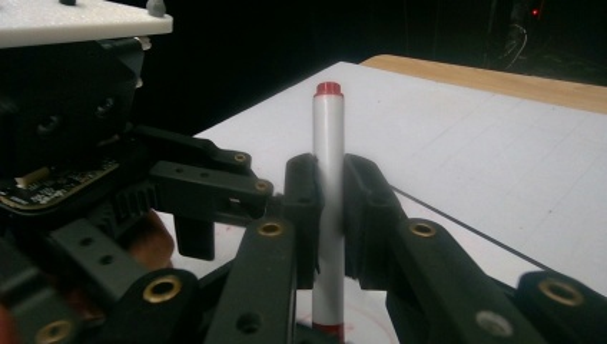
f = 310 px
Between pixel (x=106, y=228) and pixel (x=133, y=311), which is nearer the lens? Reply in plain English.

It looks like pixel (x=133, y=311) is nearer.

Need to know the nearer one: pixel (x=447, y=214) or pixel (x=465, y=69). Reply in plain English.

That's pixel (x=447, y=214).

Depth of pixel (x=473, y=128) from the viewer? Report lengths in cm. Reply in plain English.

I'd estimate 32.6cm.

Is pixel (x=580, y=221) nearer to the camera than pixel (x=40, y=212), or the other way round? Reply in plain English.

Pixel (x=40, y=212) is closer.

